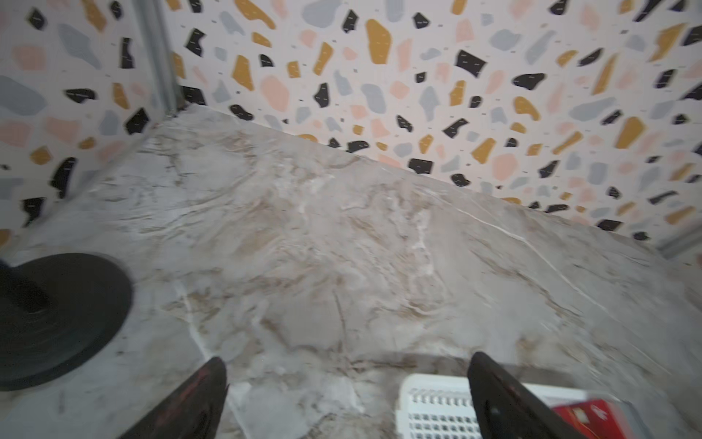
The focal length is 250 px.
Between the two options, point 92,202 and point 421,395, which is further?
point 92,202

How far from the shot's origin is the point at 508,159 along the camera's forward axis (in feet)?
1.73

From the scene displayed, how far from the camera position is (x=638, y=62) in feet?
1.29

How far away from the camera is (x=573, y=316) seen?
1.291ft

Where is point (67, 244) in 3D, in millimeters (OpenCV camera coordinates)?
(-304, 13, 268)

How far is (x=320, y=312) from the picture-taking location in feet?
0.96

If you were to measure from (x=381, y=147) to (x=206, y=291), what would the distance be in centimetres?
42.0

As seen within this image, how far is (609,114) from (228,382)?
709mm

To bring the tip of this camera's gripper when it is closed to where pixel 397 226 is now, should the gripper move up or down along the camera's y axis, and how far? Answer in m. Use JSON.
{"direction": "up", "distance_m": 0.057}

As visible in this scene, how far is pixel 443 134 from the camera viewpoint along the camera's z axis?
1.653 feet

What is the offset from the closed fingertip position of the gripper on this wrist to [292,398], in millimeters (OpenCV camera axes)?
(-51, 98, 140)

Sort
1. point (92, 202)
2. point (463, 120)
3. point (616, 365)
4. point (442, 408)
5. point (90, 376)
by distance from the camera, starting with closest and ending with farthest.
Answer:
1. point (90, 376)
2. point (442, 408)
3. point (92, 202)
4. point (616, 365)
5. point (463, 120)

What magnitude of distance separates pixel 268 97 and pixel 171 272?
0.36 metres

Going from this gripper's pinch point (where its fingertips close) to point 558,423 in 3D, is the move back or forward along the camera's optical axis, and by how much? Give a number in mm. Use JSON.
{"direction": "back", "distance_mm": 34}

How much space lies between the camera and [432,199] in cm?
49.1

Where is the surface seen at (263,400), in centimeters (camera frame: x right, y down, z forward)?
(-7.7, 14.6, 22.8)

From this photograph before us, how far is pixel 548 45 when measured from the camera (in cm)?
39.1

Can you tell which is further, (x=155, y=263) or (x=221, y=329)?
(x=155, y=263)

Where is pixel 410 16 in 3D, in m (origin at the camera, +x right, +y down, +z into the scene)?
(0.099, -0.313, 0.384)

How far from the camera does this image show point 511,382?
7.5 cm

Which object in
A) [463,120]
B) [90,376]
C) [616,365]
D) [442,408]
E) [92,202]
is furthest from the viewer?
[463,120]

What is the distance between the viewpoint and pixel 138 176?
0.34 m

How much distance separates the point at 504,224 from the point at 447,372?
34.1cm

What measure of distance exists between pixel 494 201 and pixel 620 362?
31.4cm

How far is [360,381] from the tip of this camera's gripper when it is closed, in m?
0.19

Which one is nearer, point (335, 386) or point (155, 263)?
point (335, 386)

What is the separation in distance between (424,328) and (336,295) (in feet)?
0.39
